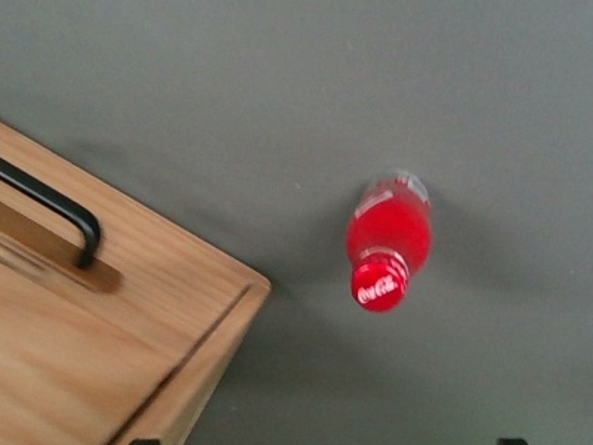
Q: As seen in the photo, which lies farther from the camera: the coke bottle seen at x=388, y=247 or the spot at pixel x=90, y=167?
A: spot at pixel x=90, y=167
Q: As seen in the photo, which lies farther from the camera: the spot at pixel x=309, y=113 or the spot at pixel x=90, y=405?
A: spot at pixel x=309, y=113
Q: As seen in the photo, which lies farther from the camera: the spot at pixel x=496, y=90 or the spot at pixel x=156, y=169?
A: spot at pixel x=156, y=169
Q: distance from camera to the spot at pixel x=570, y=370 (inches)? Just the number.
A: 18.0
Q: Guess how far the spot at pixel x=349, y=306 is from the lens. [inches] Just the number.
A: 18.8
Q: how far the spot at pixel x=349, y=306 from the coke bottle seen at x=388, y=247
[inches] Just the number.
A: 7.1
